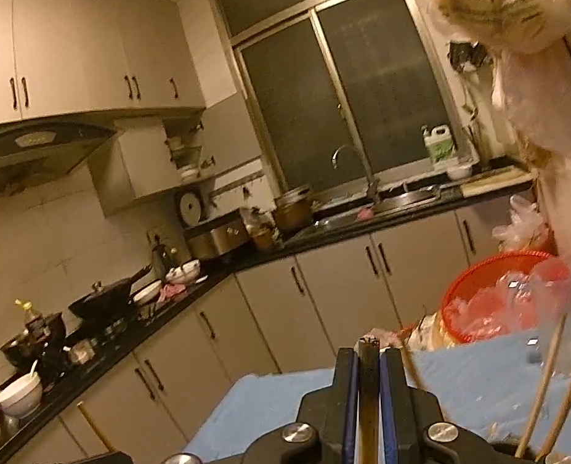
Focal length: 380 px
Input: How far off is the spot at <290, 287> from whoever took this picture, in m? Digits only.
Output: 1.78
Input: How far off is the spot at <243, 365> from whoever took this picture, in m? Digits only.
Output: 1.74
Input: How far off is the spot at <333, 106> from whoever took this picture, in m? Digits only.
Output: 2.11
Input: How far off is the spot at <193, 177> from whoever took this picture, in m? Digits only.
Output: 2.28
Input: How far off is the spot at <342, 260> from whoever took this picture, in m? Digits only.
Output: 1.64
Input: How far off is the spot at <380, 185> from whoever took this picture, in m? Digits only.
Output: 2.07
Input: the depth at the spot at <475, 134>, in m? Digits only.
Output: 1.71
